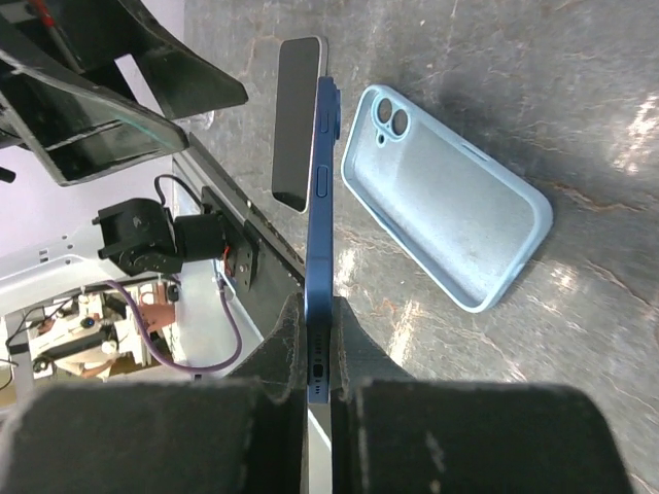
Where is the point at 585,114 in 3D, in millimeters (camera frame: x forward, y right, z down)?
(169, 110, -57)

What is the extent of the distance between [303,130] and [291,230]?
10.3cm

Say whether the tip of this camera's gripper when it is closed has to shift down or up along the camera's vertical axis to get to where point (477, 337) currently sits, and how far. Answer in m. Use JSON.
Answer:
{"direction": "down", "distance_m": 0.031}

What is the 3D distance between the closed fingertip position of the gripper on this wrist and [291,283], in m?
0.272

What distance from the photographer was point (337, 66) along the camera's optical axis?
309 mm

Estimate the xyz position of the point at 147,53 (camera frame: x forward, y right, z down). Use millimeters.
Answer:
(274, -123, -134)

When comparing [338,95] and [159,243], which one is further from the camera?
[159,243]

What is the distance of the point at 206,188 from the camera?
0.605 m

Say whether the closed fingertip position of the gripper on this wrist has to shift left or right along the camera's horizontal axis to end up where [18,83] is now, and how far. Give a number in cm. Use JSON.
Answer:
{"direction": "left", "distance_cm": 16.2}

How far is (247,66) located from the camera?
17.59 inches

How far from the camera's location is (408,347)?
283 mm

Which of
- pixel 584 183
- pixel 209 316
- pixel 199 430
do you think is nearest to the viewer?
pixel 199 430

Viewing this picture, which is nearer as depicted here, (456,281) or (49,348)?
(456,281)

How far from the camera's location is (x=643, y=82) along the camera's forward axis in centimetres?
15.2

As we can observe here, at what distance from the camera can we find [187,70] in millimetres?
273

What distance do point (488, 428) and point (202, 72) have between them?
0.954ft

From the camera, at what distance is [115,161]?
237 millimetres

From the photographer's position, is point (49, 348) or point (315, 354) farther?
point (49, 348)

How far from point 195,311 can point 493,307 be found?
668 millimetres

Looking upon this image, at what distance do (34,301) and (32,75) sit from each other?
34.9cm

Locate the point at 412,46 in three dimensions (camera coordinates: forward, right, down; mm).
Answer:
(244, 52, -123)

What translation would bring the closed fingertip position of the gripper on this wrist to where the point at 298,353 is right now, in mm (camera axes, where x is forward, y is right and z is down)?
(-58, -5, 3)

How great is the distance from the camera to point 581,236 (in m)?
0.177

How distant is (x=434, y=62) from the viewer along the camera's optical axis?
232mm

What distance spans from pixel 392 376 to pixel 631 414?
15.6 cm

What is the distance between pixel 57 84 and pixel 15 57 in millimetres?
20

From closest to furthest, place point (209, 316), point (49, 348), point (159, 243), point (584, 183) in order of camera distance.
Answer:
1. point (584, 183)
2. point (159, 243)
3. point (209, 316)
4. point (49, 348)
